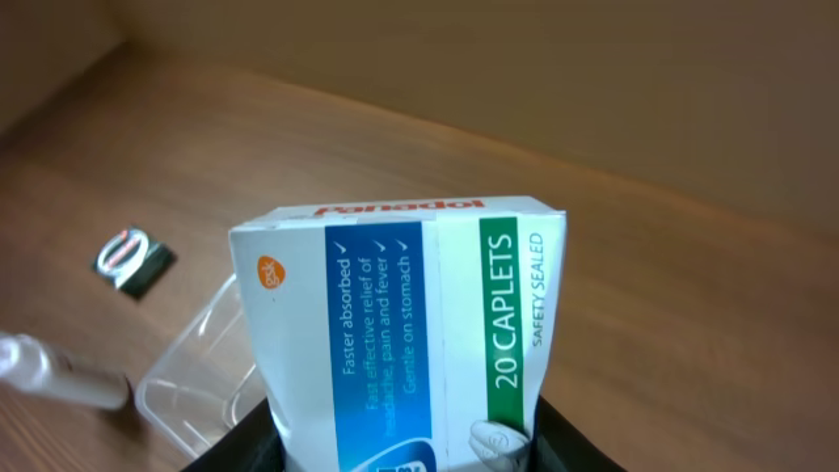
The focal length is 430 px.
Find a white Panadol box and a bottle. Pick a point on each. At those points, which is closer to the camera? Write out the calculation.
White Panadol box: at (400, 290), depth ≈ 6.8 cm
Bottle: at (42, 371), depth ≈ 32.9 cm
Comparison: 6.8 < 32.9
Answer: white Panadol box
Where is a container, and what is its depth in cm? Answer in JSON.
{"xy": [199, 388], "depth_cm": 40.1}
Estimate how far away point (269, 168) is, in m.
0.548
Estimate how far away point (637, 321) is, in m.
0.393
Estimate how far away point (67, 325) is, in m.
0.454
